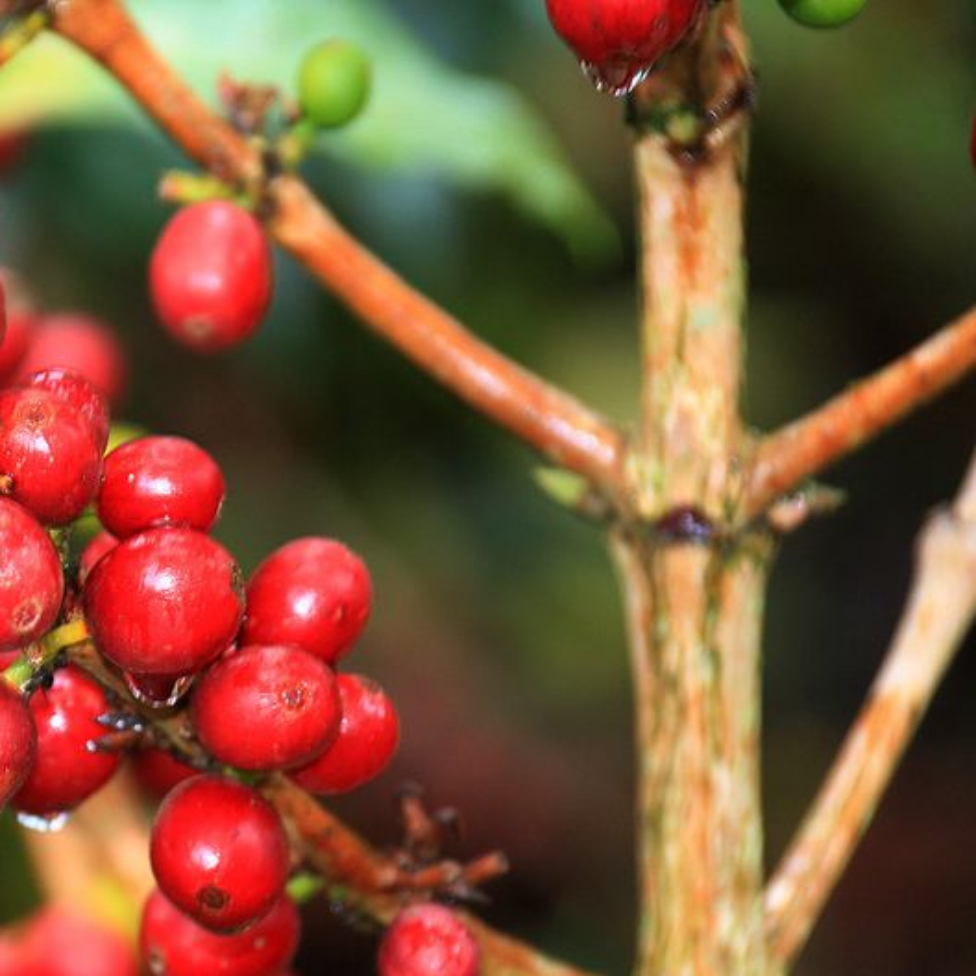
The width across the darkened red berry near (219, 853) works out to 1.4 centimetres.
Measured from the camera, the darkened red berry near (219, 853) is 31.8 centimetres away.
